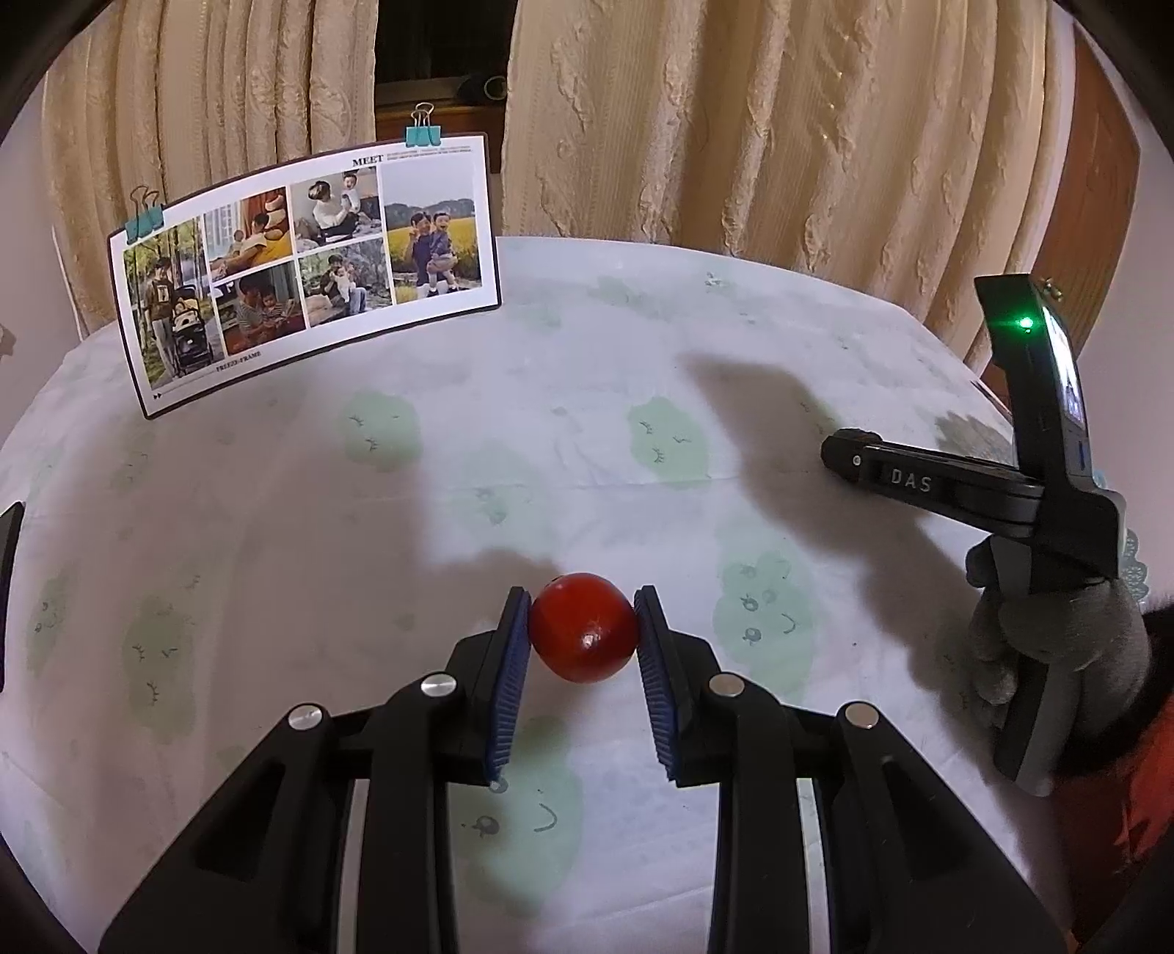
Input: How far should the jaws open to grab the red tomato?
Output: It's about 2.9 centimetres across.
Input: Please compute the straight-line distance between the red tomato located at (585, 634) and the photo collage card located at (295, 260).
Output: Around 30.0 centimetres, point to point.
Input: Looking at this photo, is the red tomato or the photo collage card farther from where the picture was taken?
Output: Probably the photo collage card.
